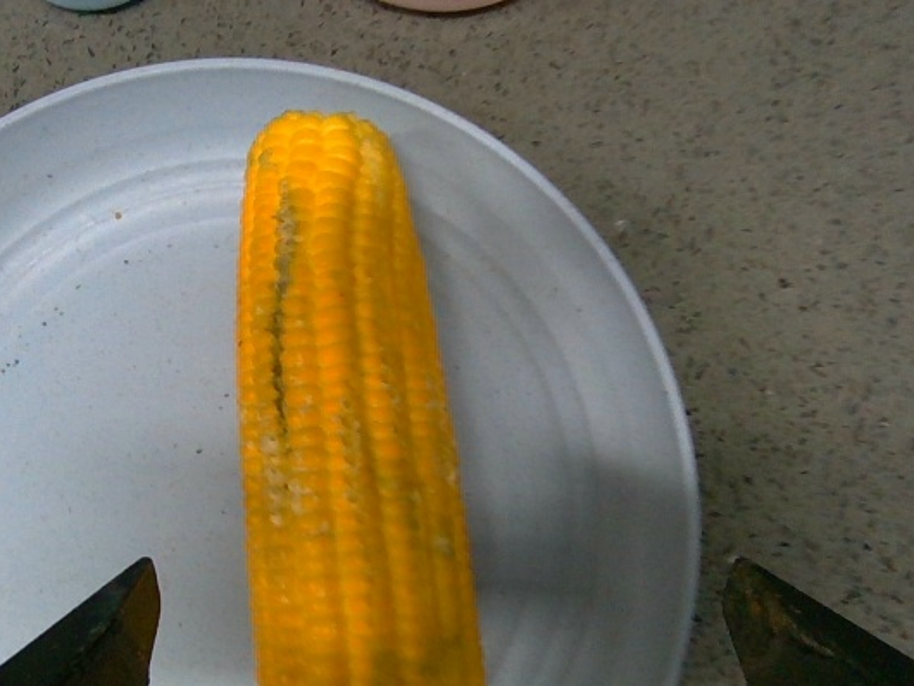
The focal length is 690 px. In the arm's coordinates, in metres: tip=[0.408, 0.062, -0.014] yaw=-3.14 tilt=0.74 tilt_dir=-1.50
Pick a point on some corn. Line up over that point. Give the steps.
Corn: at (364, 612)
Where the gripper would land: (421, 574)
Error right in the picture ≈ -0.011 m
Error up in the picture ≈ -0.007 m
Picture right, in the arm's axes = (cos(yaw), sin(yaw)) = (cos(-3.14), sin(-3.14)) = (-1.000, -0.002)
Picture up, in the arm's axes = (-sin(yaw), cos(yaw)) = (0.002, -1.000)
Move = error right * picture right + error up * picture up = -0.011 * (-1.000, -0.002) + (-0.007) * (0.002, -1.000) = (0.011, 0.007) m
New position = tip + move = (0.408, 0.062) + (0.011, 0.007) = (0.419, 0.069) m
Distance to move = sqrt(0.011^2 + 0.007^2) = 0.013 m
Lined up to begin with (within 0.02 m)? 0.013 < 0.02, so yes
